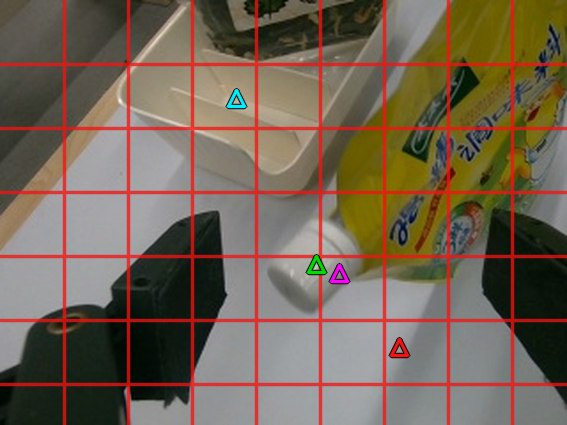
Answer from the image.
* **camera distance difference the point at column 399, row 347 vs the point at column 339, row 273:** 14.2 centimeters.
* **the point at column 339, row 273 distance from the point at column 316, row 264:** 0.8 centimeters.
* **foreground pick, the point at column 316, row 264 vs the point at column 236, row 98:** The point at column 316, row 264.
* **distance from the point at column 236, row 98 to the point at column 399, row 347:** 27.0 centimeters.
